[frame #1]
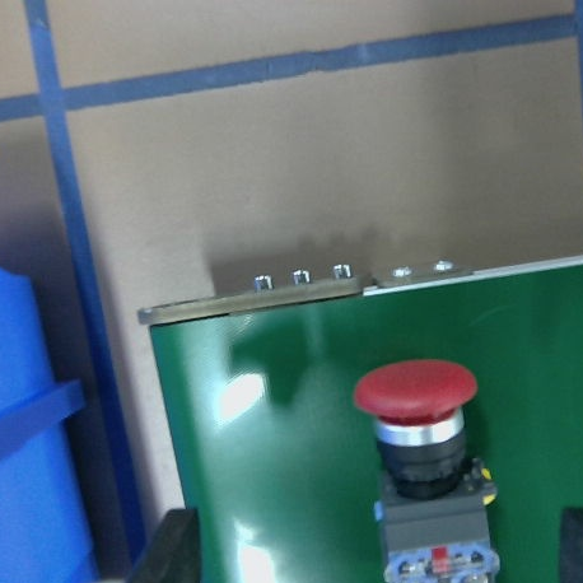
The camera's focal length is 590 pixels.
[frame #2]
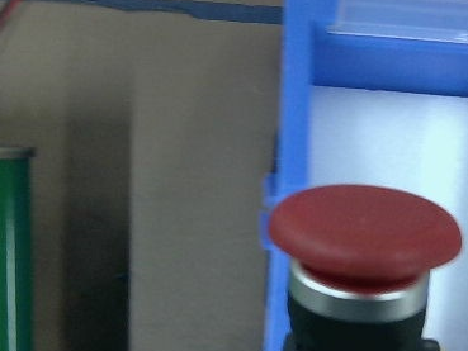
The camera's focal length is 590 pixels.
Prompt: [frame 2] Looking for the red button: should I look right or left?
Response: right

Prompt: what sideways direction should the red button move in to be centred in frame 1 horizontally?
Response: left

